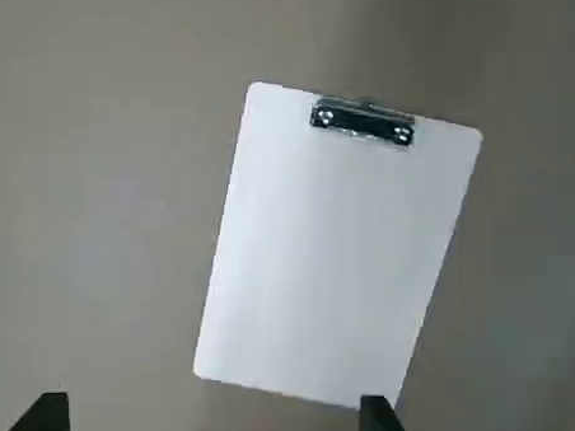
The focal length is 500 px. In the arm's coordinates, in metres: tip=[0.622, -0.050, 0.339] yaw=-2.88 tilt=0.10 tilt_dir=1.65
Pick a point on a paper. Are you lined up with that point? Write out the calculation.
Paper: at (337, 259)
Spot straight below the gripper: (247, 217)
Error right in the picture: about 0.091 m
Error up in the picture: about -0.043 m
Picture right, in the arm's axes = (cos(yaw), sin(yaw)) = (cos(-2.88), sin(-2.88)) = (-0.966, -0.259)
Picture up, in the arm's axes = (-sin(yaw), cos(yaw)) = (0.259, -0.966)
Move = error right * picture right + error up * picture up = 0.091 * (-0.966, -0.259) + (-0.043) * (0.259, -0.966) = (-0.099, 0.018) m
Target = tip + move = (0.622, -0.050) + (-0.099, 0.018) = (0.523, -0.032) m
Length of the move = sqrt((-0.099)^2 + 0.018^2) = 0.101 m
Lined up (within 0.02 m)? 0.101 >= 0.02, so no
